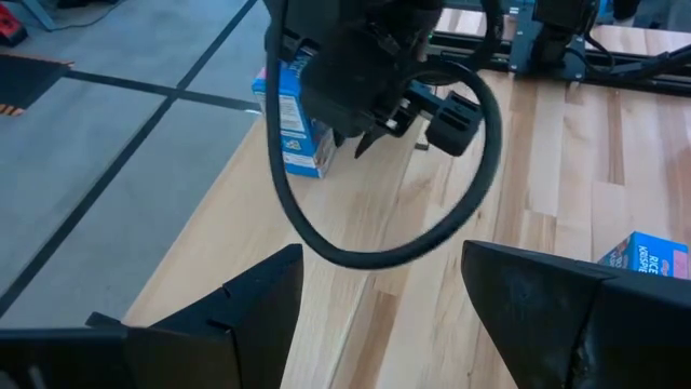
From the camera's viewpoint, the farther of point (668, 369) and point (31, 295) is point (31, 295).
For point (207, 151) versus point (544, 199), closer to the camera is point (544, 199).
When point (172, 212) and point (514, 357) are compared by distance to the camera, the closer is point (514, 357).
From the viewpoint of this photo, point (176, 187) is 1.65 m away.
